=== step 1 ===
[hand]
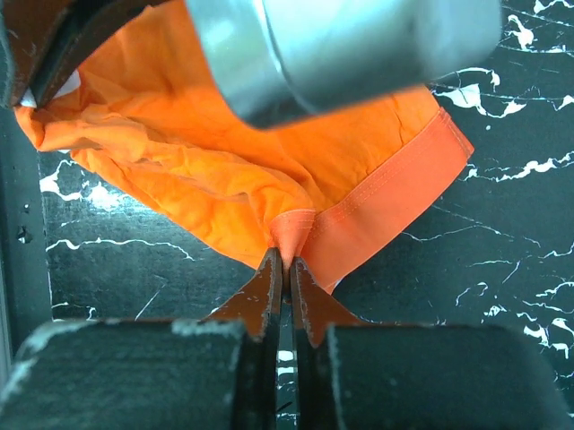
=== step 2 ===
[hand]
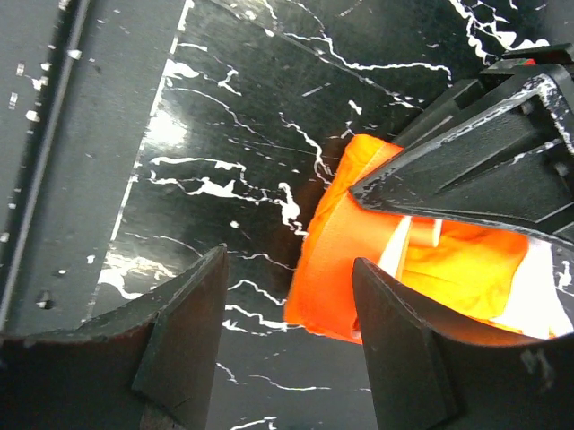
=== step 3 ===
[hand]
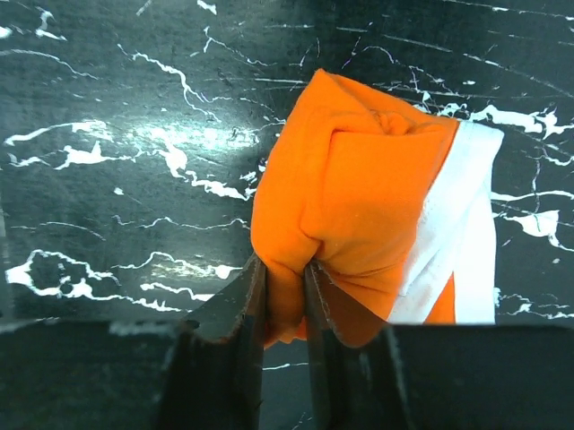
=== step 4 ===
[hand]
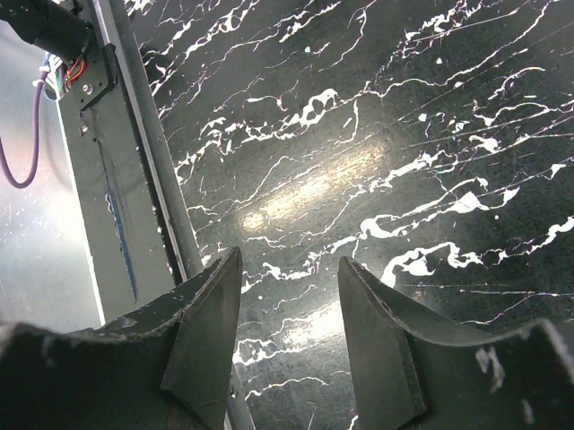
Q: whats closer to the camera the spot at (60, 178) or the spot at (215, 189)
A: spot at (215, 189)
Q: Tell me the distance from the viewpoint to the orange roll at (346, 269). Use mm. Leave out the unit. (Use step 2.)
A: 158
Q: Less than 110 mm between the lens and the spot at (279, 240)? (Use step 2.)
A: no
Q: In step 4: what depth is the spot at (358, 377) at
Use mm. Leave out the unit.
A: 111
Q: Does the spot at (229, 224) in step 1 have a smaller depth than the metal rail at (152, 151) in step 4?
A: yes
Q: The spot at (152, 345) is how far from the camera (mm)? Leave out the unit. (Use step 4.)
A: 60
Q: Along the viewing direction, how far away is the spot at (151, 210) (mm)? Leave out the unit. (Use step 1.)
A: 207
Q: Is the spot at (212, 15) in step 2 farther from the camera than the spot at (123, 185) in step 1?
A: no
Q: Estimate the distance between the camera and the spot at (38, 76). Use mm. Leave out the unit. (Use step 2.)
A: 144
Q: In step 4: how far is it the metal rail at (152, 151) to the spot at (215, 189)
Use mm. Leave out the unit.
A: 113
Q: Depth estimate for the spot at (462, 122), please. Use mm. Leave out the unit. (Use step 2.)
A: 134
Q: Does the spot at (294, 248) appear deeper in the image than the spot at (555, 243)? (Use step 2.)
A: yes
